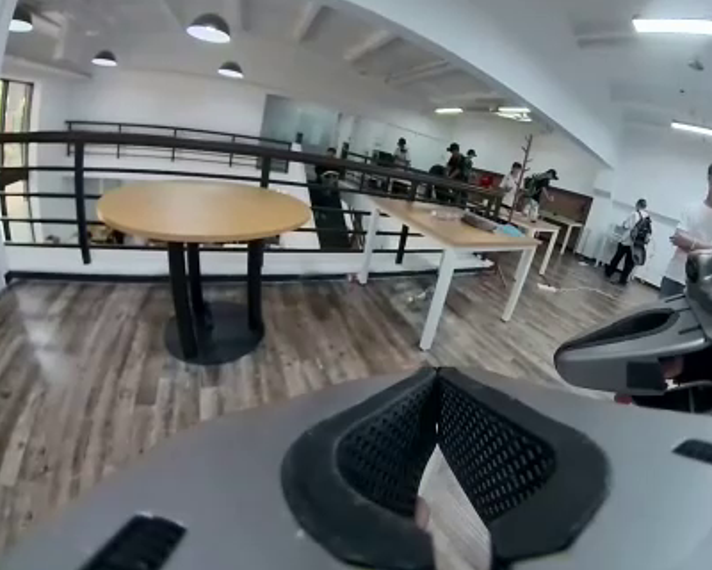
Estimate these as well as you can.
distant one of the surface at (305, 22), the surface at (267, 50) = surface at (267, 50)
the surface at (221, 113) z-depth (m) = 5.5
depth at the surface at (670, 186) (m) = 2.6
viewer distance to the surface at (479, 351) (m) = 1.7
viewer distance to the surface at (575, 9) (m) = 1.3
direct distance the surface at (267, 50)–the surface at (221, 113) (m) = 1.8
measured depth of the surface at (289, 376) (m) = 1.4
